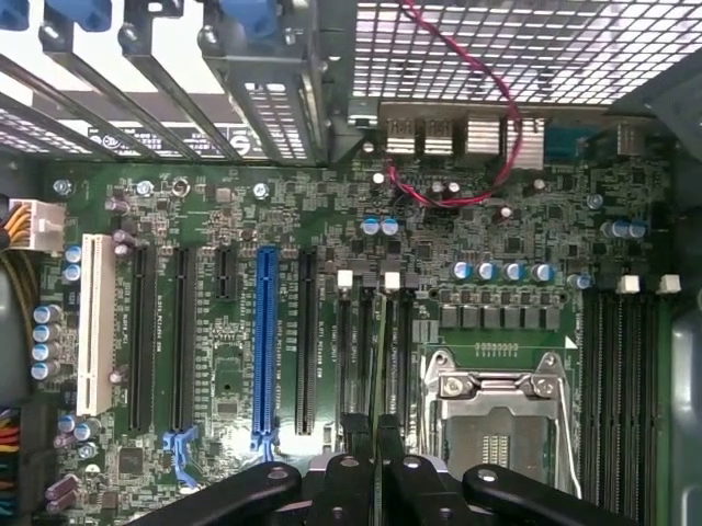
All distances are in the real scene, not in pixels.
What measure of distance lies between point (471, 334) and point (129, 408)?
17.0 centimetres

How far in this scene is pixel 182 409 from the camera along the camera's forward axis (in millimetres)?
212

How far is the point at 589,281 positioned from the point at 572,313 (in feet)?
0.06

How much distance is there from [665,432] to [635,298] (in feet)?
0.23

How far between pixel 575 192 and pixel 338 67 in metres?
0.14

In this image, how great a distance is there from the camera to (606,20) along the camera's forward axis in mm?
122

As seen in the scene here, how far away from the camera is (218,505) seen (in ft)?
0.26

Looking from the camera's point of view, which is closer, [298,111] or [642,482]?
[298,111]

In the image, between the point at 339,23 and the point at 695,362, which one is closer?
the point at 339,23

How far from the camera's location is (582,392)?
0.712ft

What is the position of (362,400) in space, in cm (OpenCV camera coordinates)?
(0.6, 6.6, 21.4)

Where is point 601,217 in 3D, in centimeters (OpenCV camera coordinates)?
(12.9, -2.6, 22.0)

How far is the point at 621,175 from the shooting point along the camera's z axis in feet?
0.72

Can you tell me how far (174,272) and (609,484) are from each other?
242 millimetres

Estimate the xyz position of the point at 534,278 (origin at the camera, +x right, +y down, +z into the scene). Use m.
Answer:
(0.093, 0.005, 0.218)

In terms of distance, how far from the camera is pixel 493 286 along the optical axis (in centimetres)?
21.8

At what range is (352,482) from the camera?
91mm

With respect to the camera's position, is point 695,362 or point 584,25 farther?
point 695,362

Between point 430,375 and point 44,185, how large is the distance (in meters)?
0.22

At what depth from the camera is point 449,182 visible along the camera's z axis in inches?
8.11

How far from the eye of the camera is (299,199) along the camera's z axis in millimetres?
218
